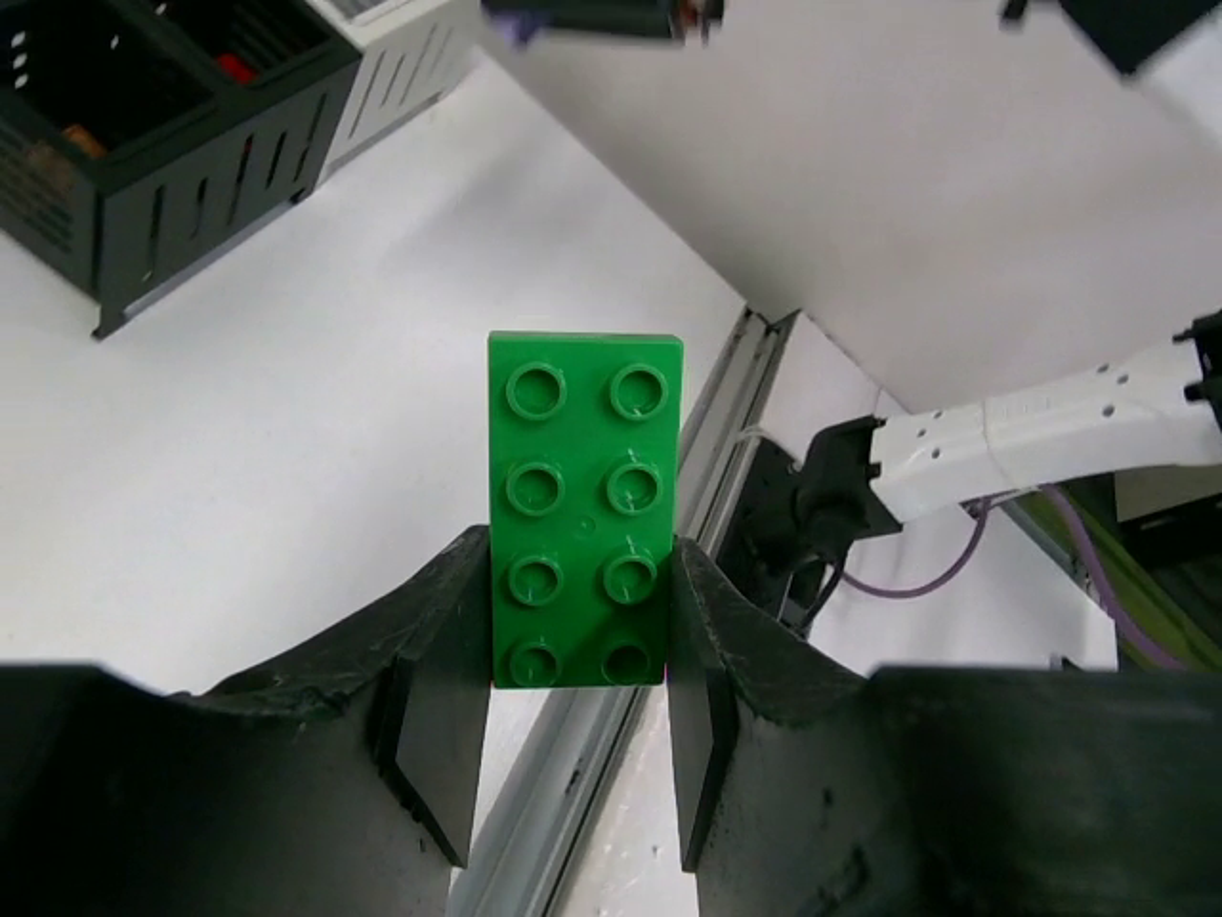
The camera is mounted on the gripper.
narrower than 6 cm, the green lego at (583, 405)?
yes

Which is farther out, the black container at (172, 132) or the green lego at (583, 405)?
the black container

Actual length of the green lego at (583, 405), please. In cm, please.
roughly 6.3 cm

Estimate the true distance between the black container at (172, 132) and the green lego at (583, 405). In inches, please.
roughly 13.3 in

